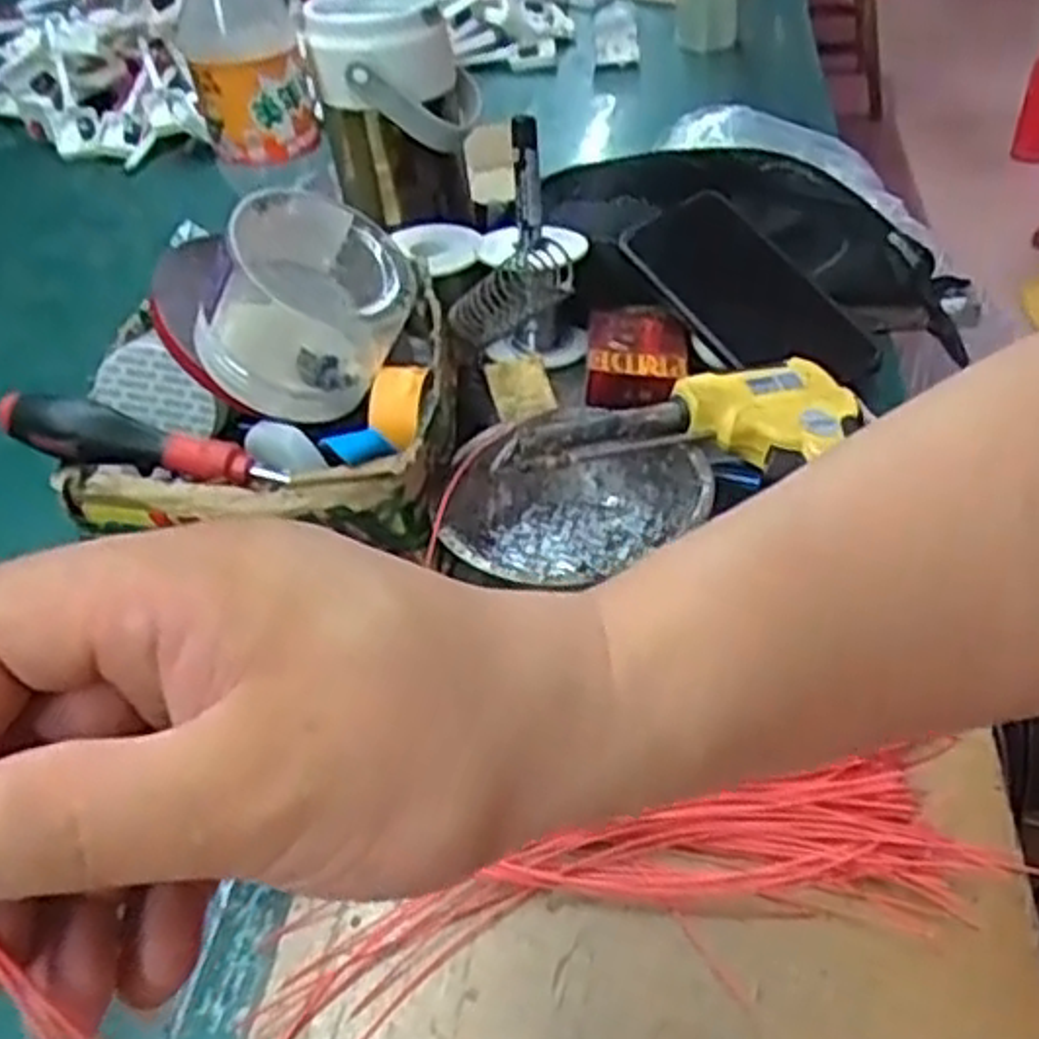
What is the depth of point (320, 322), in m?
0.481
